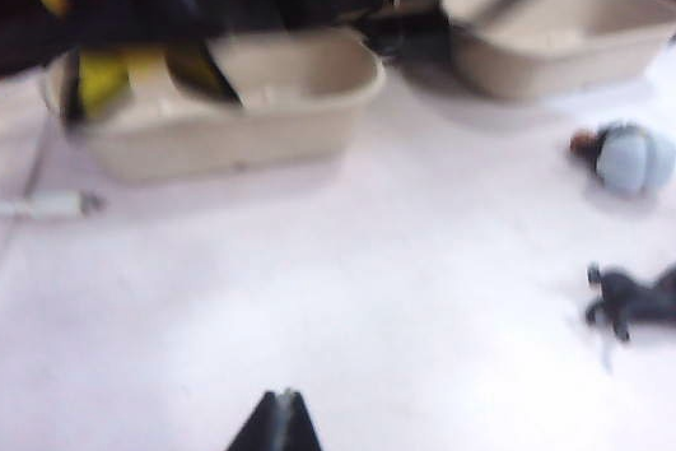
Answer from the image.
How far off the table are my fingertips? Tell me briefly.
The drop is 0.119m.
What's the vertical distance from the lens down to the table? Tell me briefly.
It's 0.209m up.
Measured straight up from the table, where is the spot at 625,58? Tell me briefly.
Its height is 0.026m.
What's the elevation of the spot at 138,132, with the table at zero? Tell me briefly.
Its height is 0.048m.
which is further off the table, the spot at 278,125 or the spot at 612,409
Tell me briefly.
The spot at 278,125 is higher.
